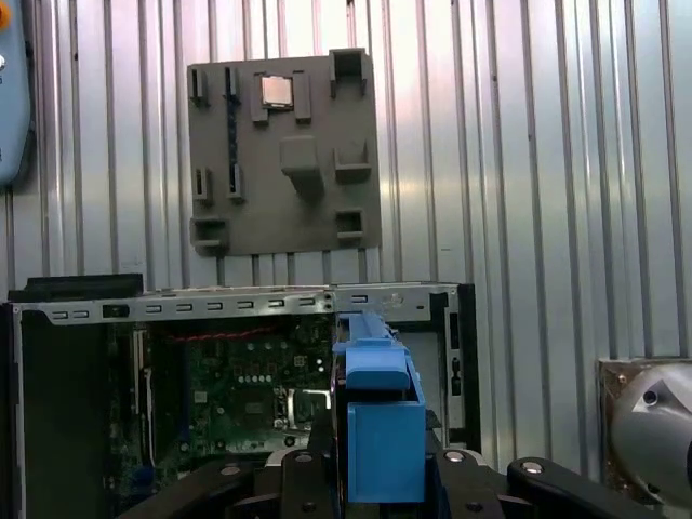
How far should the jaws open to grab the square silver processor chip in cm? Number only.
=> 3
